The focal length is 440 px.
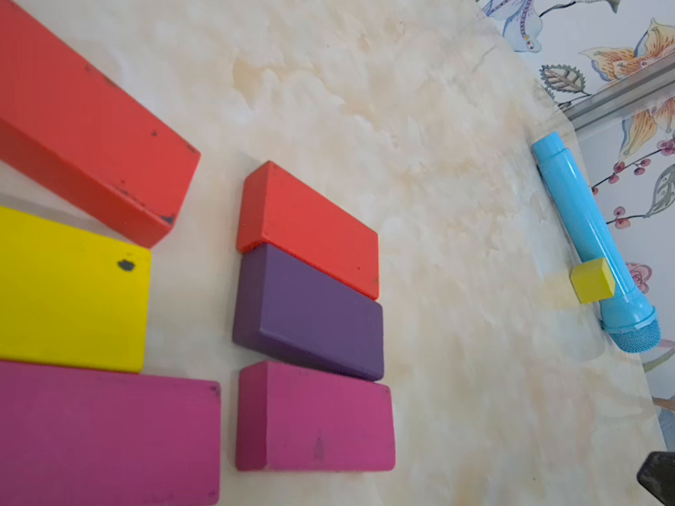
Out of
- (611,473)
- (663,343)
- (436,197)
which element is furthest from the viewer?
(663,343)

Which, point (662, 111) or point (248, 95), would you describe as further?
point (662, 111)

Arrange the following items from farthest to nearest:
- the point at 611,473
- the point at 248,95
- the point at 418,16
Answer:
the point at 611,473 → the point at 418,16 → the point at 248,95

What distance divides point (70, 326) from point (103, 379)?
0.013m

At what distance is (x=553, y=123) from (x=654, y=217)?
0.216 m

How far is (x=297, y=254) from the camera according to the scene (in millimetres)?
149

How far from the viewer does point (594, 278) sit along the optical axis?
45.1 cm

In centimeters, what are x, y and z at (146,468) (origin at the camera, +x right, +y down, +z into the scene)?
(-4.2, 4.4, 9.0)

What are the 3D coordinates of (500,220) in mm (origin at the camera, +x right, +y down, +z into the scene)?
(125, -21, 358)

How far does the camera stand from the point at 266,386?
0.401 feet

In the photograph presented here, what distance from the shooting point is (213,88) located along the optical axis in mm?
165

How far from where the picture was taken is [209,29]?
175mm

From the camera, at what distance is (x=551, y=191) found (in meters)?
0.487

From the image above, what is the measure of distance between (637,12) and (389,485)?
676mm

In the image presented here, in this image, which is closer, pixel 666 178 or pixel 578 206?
pixel 578 206

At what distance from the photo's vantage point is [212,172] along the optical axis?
152 mm

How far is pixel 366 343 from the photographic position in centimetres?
16.3

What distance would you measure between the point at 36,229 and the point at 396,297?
0.511ft

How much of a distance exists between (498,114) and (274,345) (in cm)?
38.1

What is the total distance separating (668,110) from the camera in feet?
2.323

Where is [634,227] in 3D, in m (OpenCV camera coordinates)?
(0.438, -0.031, 0.700)

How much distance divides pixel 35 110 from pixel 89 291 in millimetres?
41

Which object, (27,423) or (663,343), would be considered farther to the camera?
(663,343)
